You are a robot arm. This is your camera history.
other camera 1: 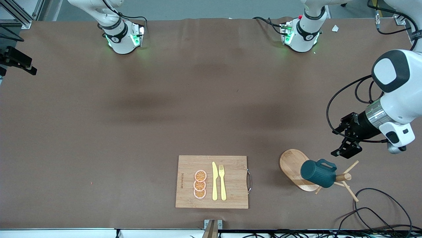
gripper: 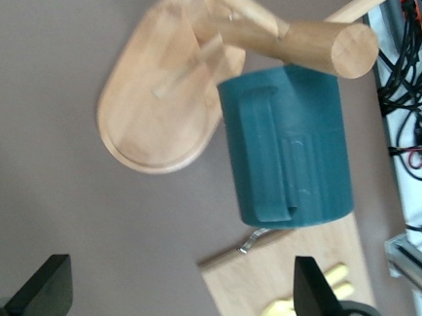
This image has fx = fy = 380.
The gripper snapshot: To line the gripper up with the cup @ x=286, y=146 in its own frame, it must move 5.1 centimeters up.
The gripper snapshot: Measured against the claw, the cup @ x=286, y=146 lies right.
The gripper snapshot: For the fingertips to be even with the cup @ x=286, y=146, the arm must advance 5.7 centimeters.
